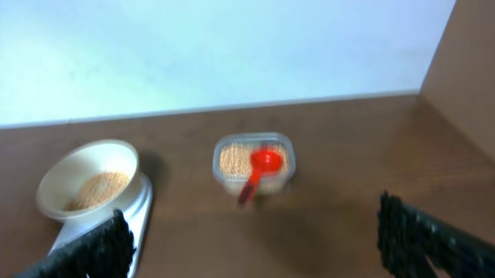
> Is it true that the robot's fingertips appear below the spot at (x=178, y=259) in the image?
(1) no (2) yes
1
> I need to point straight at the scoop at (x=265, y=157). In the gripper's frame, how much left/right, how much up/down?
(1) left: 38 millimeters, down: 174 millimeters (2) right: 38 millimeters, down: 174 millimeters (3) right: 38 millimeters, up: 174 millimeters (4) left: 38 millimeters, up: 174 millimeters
2
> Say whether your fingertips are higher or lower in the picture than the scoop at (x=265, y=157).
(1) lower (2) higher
1
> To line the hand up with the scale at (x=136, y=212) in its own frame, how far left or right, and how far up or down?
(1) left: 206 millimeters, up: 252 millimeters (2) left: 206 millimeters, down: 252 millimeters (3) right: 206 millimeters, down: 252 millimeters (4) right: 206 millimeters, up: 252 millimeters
2
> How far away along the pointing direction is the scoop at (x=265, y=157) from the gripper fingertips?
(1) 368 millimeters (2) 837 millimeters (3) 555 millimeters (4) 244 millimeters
1
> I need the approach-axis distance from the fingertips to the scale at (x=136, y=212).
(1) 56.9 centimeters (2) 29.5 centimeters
2
